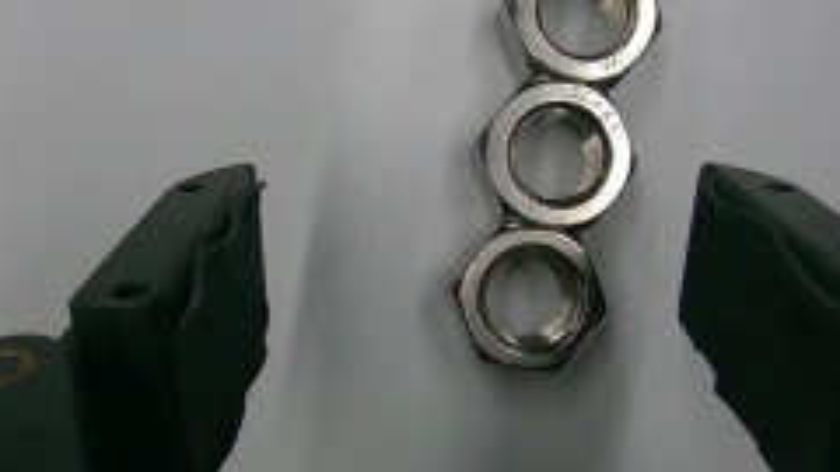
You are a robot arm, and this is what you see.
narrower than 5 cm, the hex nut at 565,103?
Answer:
yes
